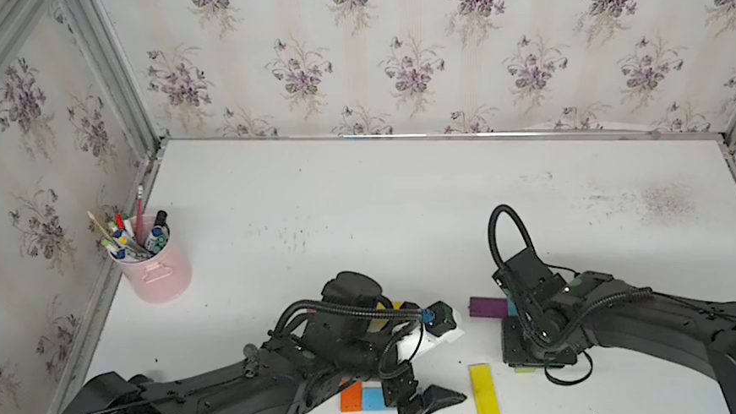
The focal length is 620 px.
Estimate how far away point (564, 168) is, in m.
1.20
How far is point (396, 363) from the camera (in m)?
0.75
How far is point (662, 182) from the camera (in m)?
1.18
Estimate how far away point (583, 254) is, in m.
1.09
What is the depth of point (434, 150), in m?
1.24
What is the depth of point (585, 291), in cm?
68.3
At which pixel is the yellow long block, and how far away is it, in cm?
(488, 406), 88.4 cm
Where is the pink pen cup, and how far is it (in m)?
(163, 277), 0.948 m
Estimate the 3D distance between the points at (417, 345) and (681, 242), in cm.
62.1
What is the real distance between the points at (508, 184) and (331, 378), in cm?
60.6
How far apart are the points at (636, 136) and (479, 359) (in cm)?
61.4
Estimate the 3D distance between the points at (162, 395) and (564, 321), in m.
0.41
